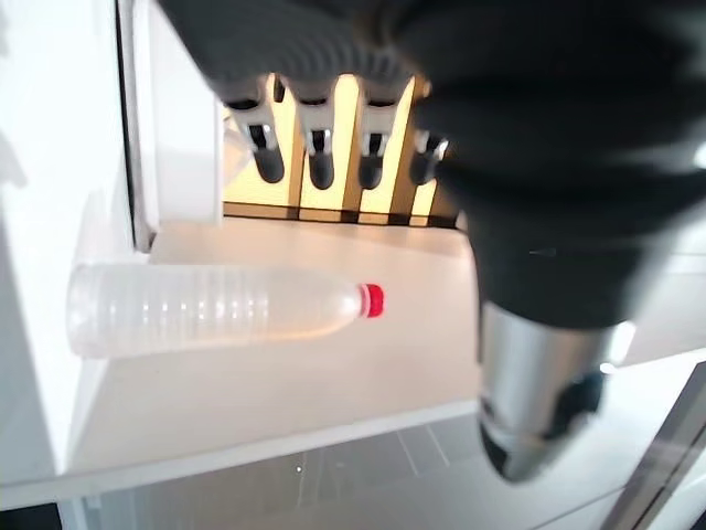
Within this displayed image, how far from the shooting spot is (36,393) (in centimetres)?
13.8

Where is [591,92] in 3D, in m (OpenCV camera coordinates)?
(0.032, -0.026, 0.048)

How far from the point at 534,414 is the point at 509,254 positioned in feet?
0.145

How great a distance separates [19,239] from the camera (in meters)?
0.126

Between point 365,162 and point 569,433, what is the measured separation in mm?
156

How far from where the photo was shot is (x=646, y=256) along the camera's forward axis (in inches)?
2.32

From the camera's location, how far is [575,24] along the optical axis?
45 millimetres

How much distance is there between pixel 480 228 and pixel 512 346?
0.097 ft

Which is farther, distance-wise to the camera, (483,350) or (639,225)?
(483,350)

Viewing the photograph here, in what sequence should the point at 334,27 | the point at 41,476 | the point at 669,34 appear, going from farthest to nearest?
the point at 41,476
the point at 334,27
the point at 669,34

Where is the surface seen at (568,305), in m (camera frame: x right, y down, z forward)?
(0.040, 0.004, 0.067)

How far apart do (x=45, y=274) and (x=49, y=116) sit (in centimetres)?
7.2

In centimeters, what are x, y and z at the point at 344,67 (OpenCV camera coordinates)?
(-0.4, -5.2, 8.3)

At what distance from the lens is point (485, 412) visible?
96mm

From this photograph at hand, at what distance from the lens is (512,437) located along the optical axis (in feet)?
0.302

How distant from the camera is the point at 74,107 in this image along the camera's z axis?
0.627 feet

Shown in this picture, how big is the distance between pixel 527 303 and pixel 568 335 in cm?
1.0

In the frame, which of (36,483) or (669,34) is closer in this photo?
(669,34)

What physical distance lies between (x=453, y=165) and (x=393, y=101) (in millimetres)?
90

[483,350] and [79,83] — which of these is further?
[79,83]

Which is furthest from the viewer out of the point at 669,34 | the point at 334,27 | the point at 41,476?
the point at 41,476

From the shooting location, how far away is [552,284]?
0.066 m

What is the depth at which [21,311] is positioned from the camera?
4.98 inches
